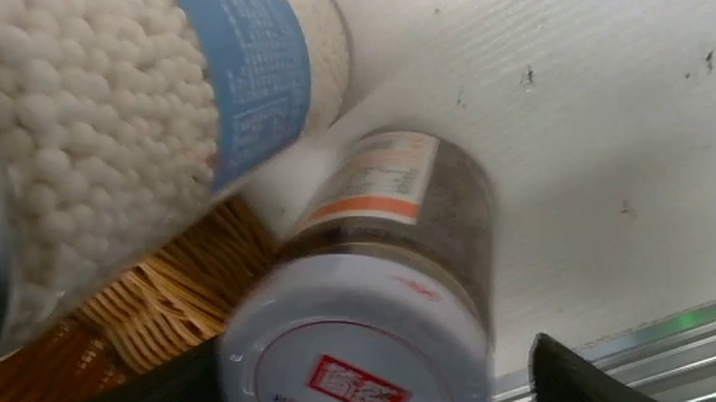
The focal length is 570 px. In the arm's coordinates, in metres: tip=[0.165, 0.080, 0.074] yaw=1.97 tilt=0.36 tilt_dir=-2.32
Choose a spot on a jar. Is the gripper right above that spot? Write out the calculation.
Jar: at (356, 356)
Spot straight below the gripper: (385, 347)
Offset right in the image ≈ 0.000 m
Offset up in the image ≈ 0.020 m
Image right, in the arm's axes = (cos(yaw), sin(yaw)) = (cos(1.97), sin(1.97)) = (-0.389, 0.921)
Image up, in the arm's axes = (-sin(yaw), cos(yaw)) = (-0.921, -0.389)
Move = offset right × image right + offset up × image up = 0.000 × (-0.389, 0.921) + 0.020 × (-0.921, -0.389) = (-0.018, -0.008) m
Target = tip + move = (0.165, 0.080) + (-0.018, -0.008) = (0.147, 0.072) m
Length of the move = √((-0.018)² + (-0.008)²) = 0.01970 m
Lined up (within 0.02 m)? 0.01970 < 0.02, so yes
